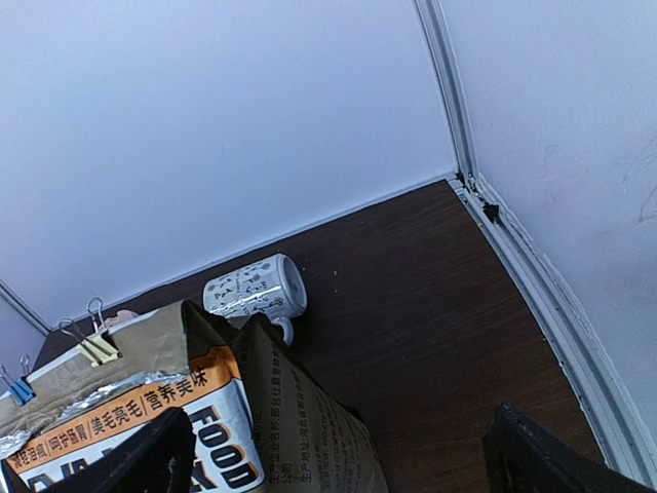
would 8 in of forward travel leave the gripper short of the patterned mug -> Yep
